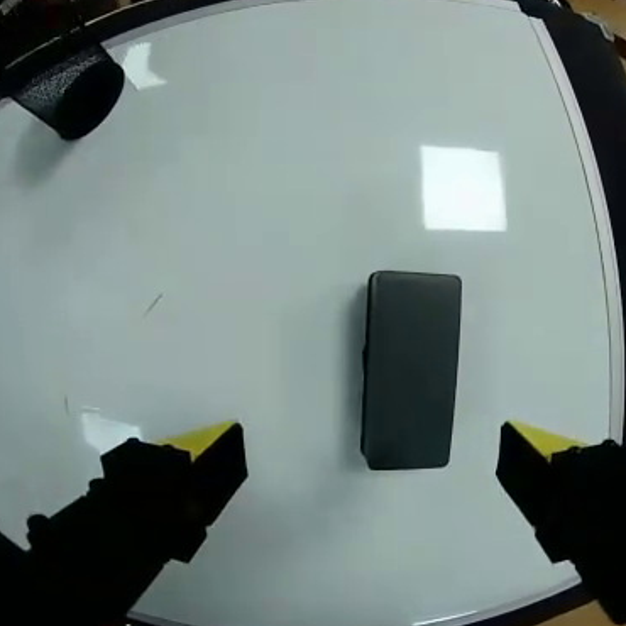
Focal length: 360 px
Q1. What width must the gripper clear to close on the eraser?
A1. The width across the eraser works out to 2 in.

